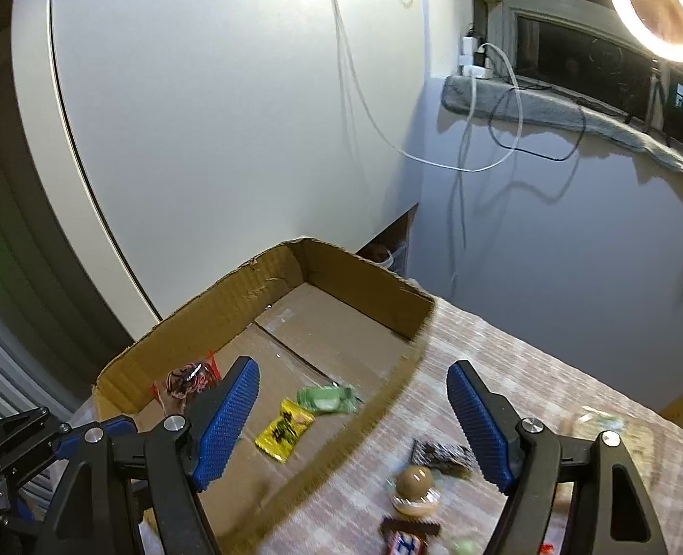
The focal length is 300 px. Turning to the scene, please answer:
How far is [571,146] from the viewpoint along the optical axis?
0.404 meters

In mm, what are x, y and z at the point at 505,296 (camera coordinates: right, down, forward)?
(415, 46, 690)

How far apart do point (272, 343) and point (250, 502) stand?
0.150m

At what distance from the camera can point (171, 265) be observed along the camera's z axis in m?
0.296

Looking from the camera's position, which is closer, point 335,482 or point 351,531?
point 351,531

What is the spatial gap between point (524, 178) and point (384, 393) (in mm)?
545

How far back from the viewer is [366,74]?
40.0 cm

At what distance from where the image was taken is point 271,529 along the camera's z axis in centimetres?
15.3

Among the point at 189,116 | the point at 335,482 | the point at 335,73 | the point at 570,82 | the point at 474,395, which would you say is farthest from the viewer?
the point at 570,82

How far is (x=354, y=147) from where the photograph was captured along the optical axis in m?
0.459

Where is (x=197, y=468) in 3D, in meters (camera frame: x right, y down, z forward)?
(-0.036, 0.047, 0.058)

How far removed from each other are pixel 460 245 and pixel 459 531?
25.99 inches

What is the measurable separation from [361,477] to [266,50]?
16.61 inches

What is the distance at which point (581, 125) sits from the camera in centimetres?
36.4

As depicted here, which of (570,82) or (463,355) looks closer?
(463,355)

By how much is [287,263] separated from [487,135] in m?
0.487

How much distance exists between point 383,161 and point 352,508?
535mm

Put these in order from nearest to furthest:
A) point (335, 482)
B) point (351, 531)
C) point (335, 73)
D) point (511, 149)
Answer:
point (351, 531) < point (335, 482) < point (335, 73) < point (511, 149)

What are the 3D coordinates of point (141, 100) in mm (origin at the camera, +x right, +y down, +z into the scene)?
(-181, -161, 194)

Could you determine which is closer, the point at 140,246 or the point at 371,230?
the point at 140,246

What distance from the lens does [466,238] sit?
692 mm

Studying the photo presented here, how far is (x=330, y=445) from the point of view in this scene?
0.509 feet

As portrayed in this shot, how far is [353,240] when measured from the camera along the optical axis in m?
0.568
